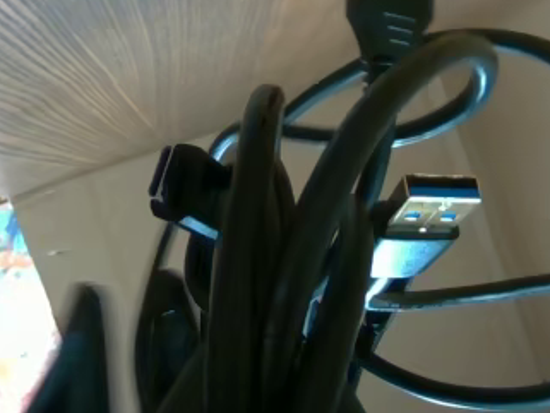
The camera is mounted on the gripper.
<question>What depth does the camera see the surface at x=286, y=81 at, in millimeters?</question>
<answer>664 mm, roughly.</answer>
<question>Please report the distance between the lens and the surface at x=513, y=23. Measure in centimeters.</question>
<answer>About 76.4 cm from the camera.</answer>
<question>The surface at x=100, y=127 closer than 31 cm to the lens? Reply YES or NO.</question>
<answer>NO</answer>
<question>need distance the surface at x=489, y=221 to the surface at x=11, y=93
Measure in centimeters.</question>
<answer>It comes to 91.1 cm.</answer>
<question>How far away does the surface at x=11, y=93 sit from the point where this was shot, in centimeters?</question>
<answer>I'd say 35.1 cm.</answer>
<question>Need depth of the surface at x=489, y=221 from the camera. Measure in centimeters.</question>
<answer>Close to 105.2 cm.</answer>
